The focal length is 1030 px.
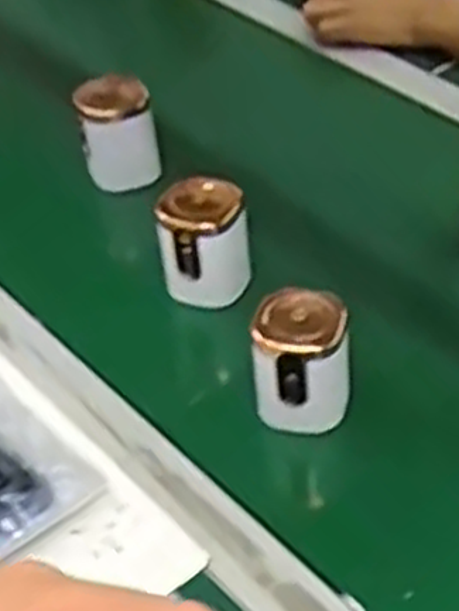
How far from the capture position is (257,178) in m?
0.867

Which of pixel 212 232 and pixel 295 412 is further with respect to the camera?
pixel 212 232

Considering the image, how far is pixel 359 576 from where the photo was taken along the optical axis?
2.446 ft

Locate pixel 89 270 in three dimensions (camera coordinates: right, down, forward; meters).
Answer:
(-0.133, -0.033, 1.017)

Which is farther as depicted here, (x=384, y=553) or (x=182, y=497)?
(x=384, y=553)

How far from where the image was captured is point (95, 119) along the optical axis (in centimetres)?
82.8

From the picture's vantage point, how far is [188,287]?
734mm

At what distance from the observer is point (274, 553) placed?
572 millimetres

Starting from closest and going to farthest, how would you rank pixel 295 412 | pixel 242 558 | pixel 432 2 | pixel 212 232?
1. pixel 242 558
2. pixel 295 412
3. pixel 212 232
4. pixel 432 2

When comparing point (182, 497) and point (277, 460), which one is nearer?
point (182, 497)

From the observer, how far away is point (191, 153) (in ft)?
2.858

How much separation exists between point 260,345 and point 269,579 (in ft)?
0.442

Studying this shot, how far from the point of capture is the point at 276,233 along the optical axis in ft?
2.682

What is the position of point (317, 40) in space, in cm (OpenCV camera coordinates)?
(8.4, -24.9, 99.6)

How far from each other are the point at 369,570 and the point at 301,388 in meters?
0.209

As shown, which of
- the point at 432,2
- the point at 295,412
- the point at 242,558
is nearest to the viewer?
the point at 242,558

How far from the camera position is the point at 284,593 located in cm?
55.4

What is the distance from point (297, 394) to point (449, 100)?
444 mm

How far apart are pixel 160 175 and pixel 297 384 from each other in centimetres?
31.0

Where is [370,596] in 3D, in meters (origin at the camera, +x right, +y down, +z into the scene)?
(0.104, 0.215, 0.743)

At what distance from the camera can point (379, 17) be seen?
979mm

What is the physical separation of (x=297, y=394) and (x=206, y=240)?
0.140m

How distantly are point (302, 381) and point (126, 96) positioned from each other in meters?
0.335
